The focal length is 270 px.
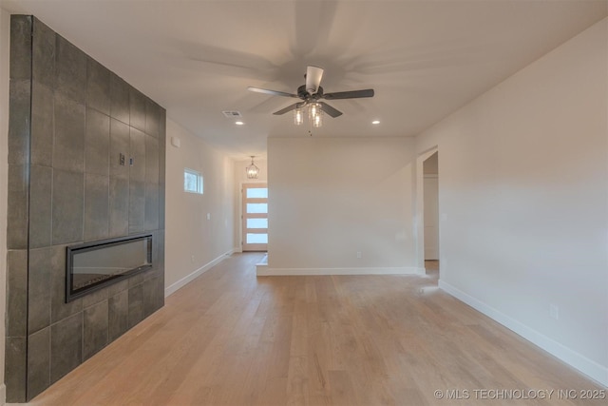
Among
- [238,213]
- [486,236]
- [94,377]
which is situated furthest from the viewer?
[238,213]

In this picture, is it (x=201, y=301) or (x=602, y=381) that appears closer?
(x=602, y=381)

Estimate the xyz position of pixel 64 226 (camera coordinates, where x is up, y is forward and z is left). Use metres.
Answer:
(-0.20, 2.21, 1.97)

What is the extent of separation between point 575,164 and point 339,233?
3.66m

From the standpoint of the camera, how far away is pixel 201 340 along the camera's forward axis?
2.74 m

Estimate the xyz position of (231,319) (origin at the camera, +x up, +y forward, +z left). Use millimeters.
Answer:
(-1410, 3240, 877)

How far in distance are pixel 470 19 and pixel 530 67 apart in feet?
3.94

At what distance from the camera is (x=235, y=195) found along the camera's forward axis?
809 centimetres

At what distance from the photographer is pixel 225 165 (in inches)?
287

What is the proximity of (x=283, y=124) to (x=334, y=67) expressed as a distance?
192 cm

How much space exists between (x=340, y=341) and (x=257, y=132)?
3768mm

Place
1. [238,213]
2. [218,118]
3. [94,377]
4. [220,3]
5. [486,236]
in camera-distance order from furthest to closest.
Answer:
[238,213] → [218,118] → [486,236] → [94,377] → [220,3]

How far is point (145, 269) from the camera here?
11.0 ft

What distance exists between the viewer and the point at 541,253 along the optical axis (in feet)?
8.41

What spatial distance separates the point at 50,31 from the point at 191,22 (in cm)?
114

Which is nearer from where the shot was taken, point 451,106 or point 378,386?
point 378,386

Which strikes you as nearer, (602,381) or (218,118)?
(602,381)

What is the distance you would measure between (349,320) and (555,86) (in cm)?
311

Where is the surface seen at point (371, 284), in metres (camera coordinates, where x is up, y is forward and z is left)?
(-1.43, 4.69, -1.19)

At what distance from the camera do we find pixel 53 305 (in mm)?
2109

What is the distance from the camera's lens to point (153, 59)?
8.28ft

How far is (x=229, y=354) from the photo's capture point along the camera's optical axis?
2496mm

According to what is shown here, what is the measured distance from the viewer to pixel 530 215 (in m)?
2.69
